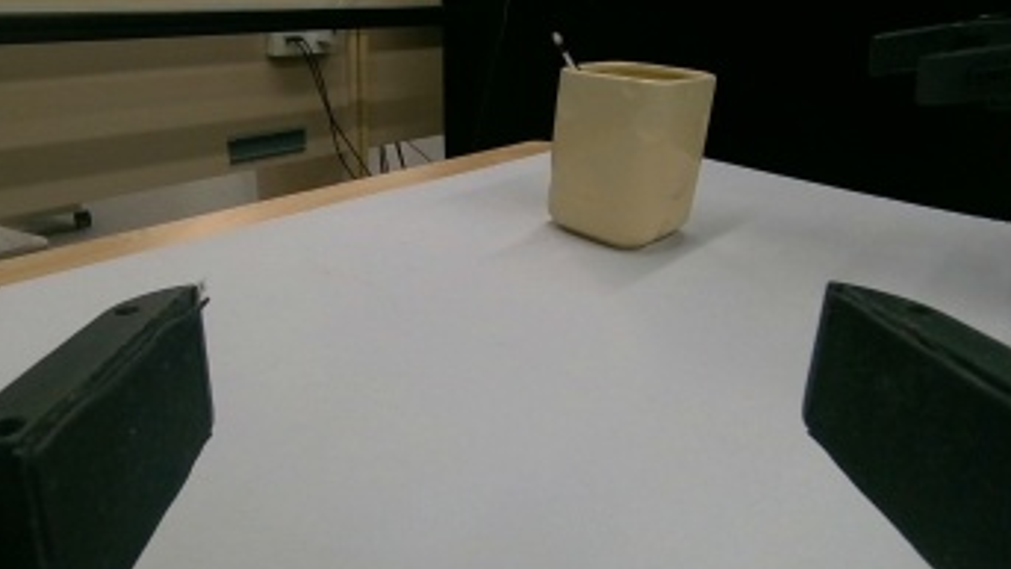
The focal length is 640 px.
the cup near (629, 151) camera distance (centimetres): 39.3
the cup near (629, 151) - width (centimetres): 9.5
